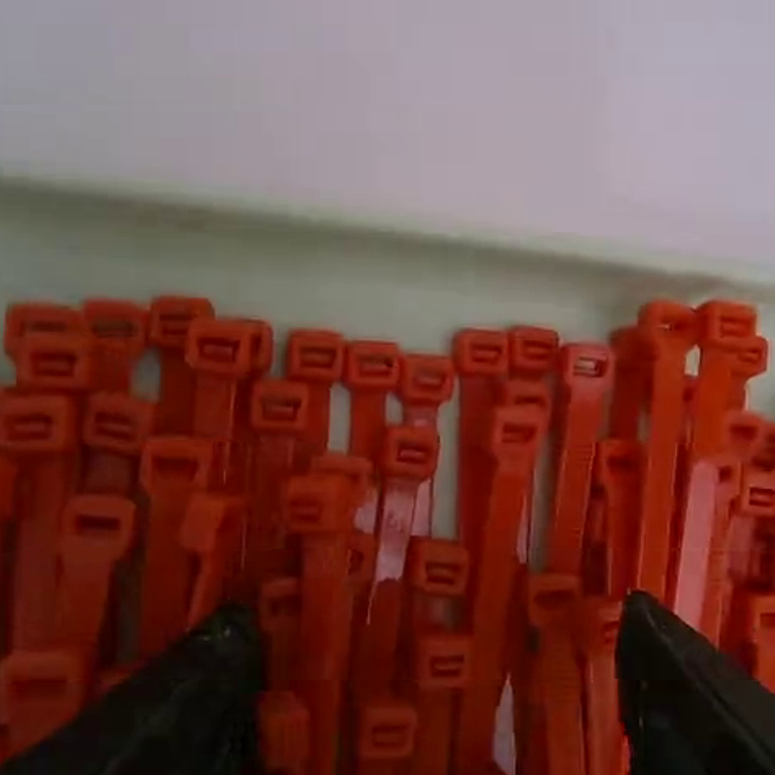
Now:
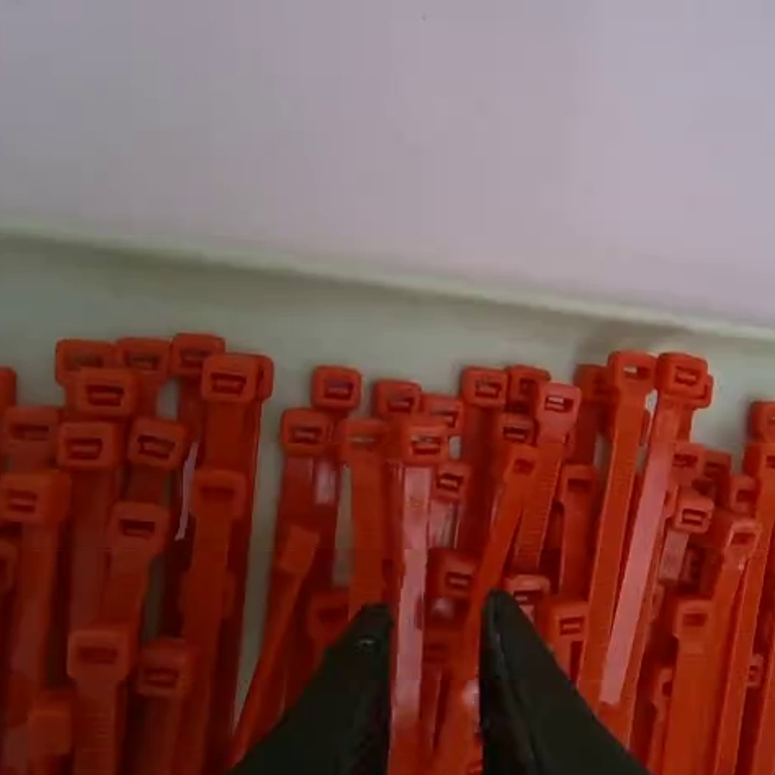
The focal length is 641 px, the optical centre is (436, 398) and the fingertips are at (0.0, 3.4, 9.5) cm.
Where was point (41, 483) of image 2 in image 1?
out of view
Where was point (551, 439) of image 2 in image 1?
[583, 409]
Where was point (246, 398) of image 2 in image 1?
[239, 367]
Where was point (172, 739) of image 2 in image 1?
out of view
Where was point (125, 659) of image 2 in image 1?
[75, 691]
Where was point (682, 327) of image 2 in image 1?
[722, 279]
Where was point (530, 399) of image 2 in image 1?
[555, 365]
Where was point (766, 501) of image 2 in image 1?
out of view
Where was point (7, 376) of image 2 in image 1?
out of view
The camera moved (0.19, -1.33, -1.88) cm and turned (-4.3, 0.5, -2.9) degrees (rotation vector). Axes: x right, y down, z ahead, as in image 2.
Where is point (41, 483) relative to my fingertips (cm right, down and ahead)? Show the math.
Match in image 1: out of view, so can't triangulate
Depth by eye ≈ 9.9 cm
Right of the camera = (x - centre x) · depth / focal length = (41 - 436) · 9.9 / 641 = -6.1 cm
Down from the camera = (y - centre y) · depth / focal length = (483 - 398) · 9.9 / 641 = 1.3 cm
Offset = (right, down, depth) - fingertips = (-6.1, 1.3, 9.9) - (0.0, 3.4, 9.5) = (-6.1, -2.1, 0.4) cm
Between the fingers? no
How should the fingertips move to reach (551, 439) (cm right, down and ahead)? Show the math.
Match in image 1: (583, 409)
Lens distortion: small
With the camera's turn undone = (583, 409) rotated by (4.3, -0.5, 2.9) degrees = (578, 368)
Disparity in y = 368 - 439 = -71 px
Pixels from centre = 368 - 398 = -30 px
Depth = (focal length · move down - pixels from centre · move ahead) / disparity = (641 · (-1.33) - (-30) · (-1.88)) / (-71) = (-852.53 - 56.4) / (-71) = -908.93 / (-71) = 12.8 cm
Right of the camera = (x - centre x) · depth / focal length = (551 - 436) · 12.8 / 641 = 2.3 cm
Down from the camera = (y - centre y) · depth / focal length = (439 - 398) · 12.8 / 641 = 0.8 cm
Offset = (right, down, depth) - fingertips = (2.3, 0.8, 12.8) - (0.0, 3.4, 9.5) = (2.3, -2.6, 3.3) cm
Between the fingers? no
